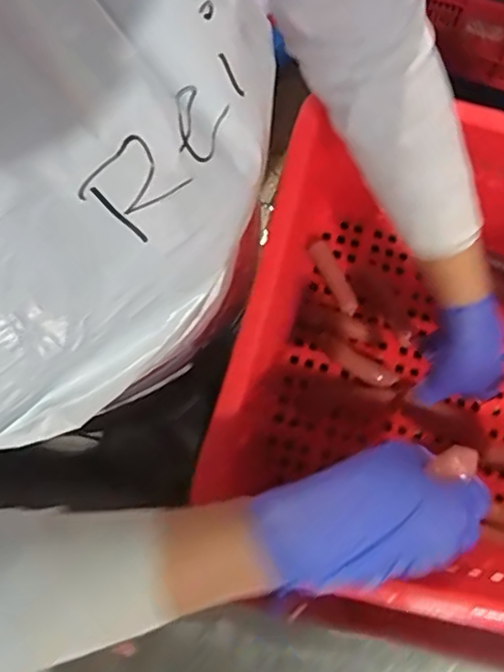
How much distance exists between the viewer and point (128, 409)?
1189mm

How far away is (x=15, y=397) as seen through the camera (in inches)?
9.63

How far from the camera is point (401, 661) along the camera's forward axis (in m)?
0.415

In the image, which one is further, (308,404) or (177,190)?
(308,404)

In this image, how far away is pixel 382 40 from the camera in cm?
32.8

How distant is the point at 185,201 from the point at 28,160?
6.6 centimetres

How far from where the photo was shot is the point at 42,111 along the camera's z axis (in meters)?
0.165

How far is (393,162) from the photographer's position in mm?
385

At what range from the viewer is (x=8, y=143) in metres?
0.163

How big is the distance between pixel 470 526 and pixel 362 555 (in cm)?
6.8

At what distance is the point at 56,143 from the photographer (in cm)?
17.2

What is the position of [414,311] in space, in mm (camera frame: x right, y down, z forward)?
(181, -30, 643)

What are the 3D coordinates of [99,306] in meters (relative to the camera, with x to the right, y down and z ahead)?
(-0.055, -0.013, 0.233)

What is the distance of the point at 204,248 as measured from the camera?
0.836 feet

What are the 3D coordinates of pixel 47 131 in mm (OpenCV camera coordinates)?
(-55, -57, 168)

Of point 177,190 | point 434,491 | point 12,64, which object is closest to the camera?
point 12,64

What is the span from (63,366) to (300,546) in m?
0.172

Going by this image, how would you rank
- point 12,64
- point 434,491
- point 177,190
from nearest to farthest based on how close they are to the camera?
point 12,64 < point 177,190 < point 434,491

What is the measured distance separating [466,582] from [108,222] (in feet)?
1.099

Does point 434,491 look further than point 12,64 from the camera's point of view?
Yes

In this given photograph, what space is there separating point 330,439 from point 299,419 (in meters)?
0.040

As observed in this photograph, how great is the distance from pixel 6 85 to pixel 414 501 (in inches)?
11.77
